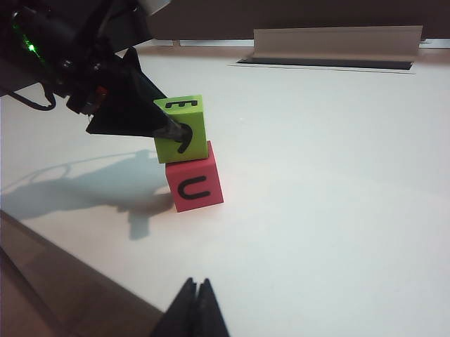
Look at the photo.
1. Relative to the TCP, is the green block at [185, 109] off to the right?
No
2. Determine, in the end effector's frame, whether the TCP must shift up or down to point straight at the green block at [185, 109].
down
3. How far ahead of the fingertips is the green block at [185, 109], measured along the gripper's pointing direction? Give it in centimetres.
21.9
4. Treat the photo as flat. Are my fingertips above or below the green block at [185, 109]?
Below
